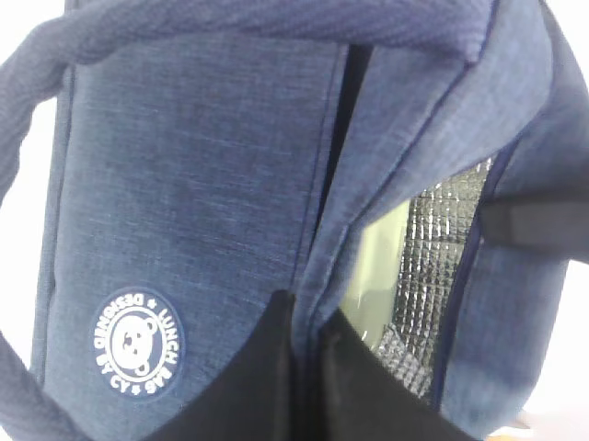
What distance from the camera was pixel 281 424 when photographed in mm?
65

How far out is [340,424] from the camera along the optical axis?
0.212 feet

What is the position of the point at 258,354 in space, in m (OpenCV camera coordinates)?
(-0.007, 0.028, 0.087)

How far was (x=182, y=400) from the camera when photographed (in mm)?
139

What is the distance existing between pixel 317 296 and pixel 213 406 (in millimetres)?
35

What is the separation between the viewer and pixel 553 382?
354 millimetres

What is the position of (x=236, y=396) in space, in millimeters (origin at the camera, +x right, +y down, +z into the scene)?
(-10, 30, 72)

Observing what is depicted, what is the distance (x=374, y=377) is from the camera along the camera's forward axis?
0.079 meters

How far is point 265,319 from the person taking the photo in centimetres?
10.1

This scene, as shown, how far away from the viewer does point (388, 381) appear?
0.077 metres

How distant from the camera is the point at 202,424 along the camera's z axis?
0.064 meters

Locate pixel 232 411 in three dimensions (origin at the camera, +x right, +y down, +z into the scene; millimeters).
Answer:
(-10, 30, 68)

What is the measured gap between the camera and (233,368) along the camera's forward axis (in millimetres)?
82
